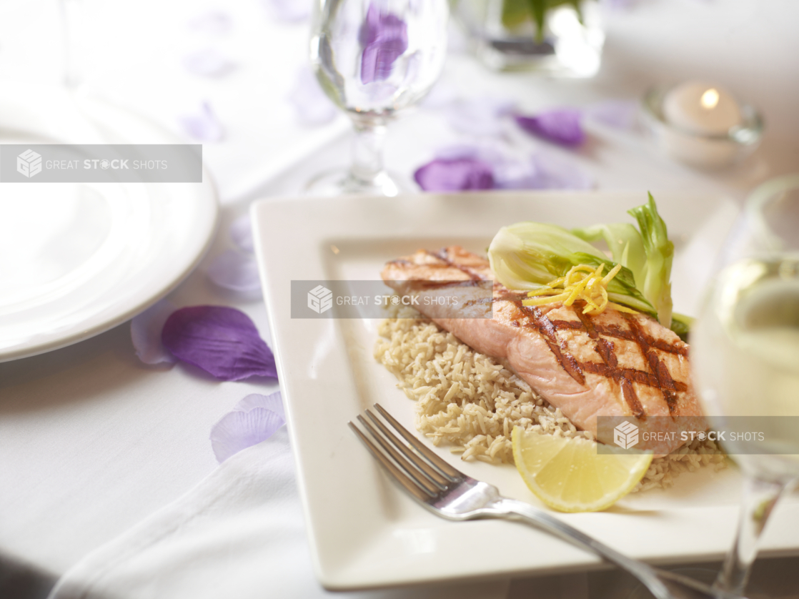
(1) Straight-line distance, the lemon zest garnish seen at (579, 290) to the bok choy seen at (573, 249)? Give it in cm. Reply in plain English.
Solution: About 4 cm, straight-line.
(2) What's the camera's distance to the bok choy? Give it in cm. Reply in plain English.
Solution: That's 49 cm.
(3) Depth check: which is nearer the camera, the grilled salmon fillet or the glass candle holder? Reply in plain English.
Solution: The grilled salmon fillet is closer to the camera.
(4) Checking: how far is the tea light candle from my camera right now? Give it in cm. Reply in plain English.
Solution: Close to 64 cm.
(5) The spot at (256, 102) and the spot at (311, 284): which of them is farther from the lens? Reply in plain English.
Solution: It would be the spot at (256, 102).
